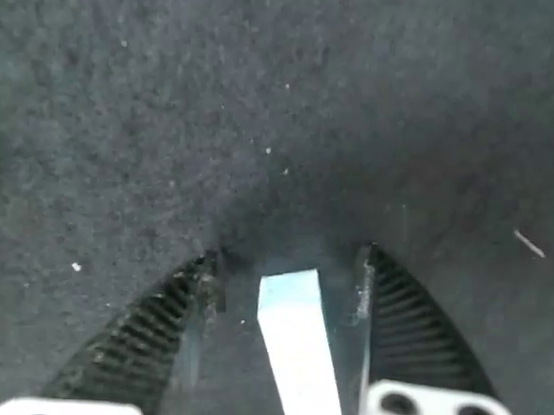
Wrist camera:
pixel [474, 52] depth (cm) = 9.8
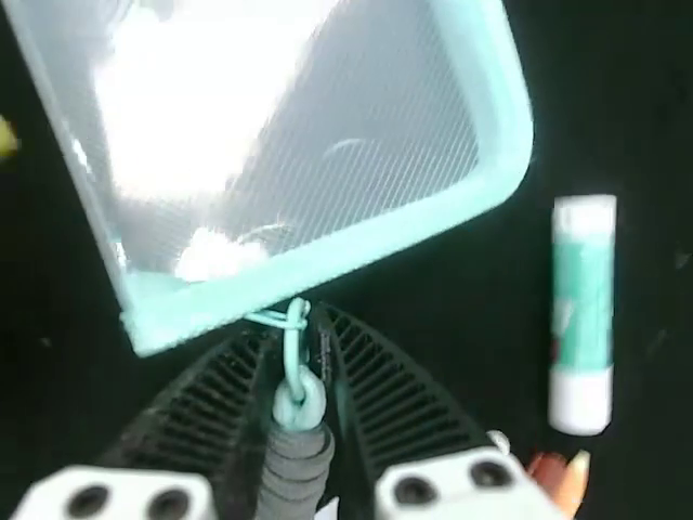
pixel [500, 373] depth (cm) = 17.7
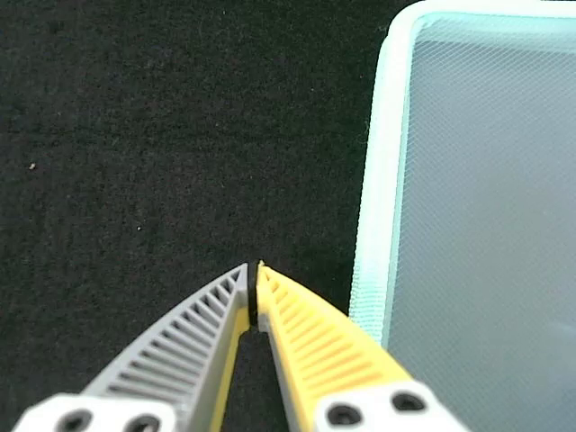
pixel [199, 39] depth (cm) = 20.1
